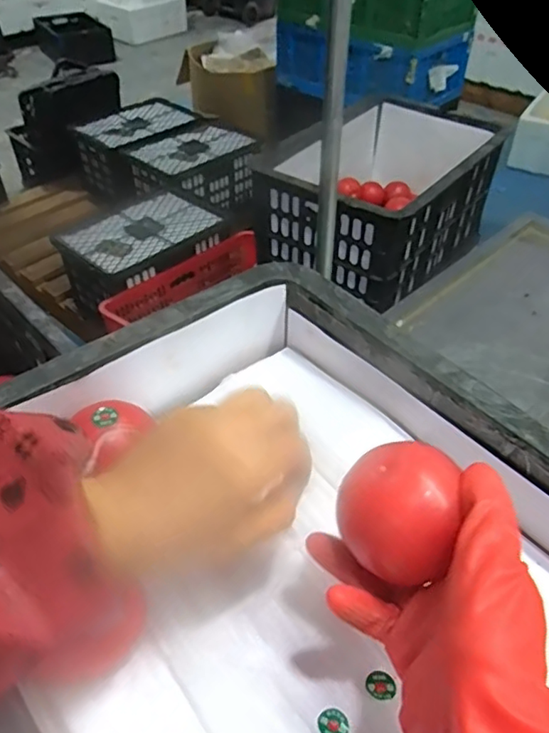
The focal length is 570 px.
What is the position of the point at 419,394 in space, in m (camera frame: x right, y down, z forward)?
(0.101, 0.020, 0.398)

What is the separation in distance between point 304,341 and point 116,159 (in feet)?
6.488

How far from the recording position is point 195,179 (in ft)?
6.790

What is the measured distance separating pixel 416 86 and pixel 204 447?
1826 mm

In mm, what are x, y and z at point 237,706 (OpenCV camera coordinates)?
(-20, 186, 312)

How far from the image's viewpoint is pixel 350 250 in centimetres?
99.4

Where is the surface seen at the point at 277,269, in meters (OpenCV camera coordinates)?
(0.003, -0.081, 0.474)

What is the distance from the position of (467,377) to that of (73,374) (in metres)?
0.268

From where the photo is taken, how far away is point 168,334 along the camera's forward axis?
422 millimetres

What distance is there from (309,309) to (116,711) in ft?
0.982

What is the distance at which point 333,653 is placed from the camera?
33.3 centimetres

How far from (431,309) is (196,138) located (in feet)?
5.373

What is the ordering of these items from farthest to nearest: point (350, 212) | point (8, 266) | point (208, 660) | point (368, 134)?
point (8, 266), point (368, 134), point (350, 212), point (208, 660)

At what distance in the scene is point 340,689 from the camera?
1.048ft

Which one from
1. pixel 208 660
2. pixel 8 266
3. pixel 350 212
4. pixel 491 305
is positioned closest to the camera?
pixel 208 660

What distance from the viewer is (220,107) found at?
8.101ft

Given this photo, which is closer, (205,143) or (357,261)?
(357,261)

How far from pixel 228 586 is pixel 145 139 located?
214.4 centimetres

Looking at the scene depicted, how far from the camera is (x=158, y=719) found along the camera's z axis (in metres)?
0.304

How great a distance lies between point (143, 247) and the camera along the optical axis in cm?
166.2

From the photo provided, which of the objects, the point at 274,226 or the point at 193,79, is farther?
the point at 193,79

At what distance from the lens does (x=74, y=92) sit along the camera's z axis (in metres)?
2.339

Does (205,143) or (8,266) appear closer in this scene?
(8,266)
